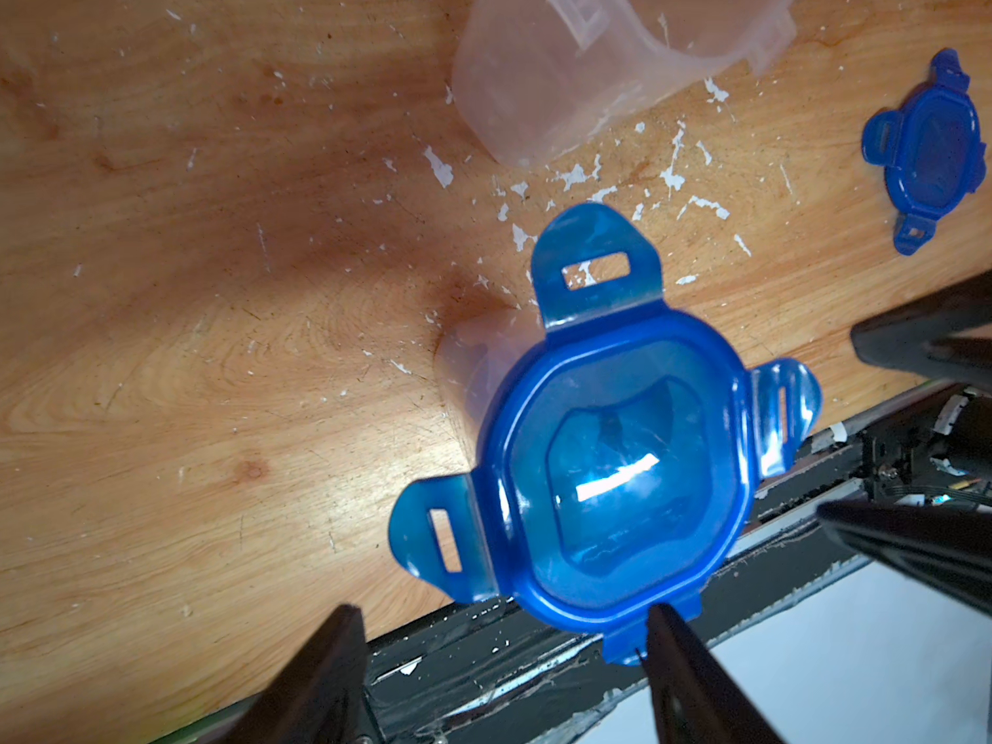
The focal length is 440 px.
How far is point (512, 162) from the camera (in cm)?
22.9
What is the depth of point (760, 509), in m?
0.342
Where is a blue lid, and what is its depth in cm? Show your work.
Location: (635, 433)
Edges: (524, 607), (685, 314)
Apparent span = sqrt((685 - 524)**2 + (607 - 314)**2) = 334 px
Physical span ~ 8.1 cm
Distance from the camera = focal length * physical span / apparent span = 440 * 8.1 / 334 = 10.7 cm
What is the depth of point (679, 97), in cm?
26.0
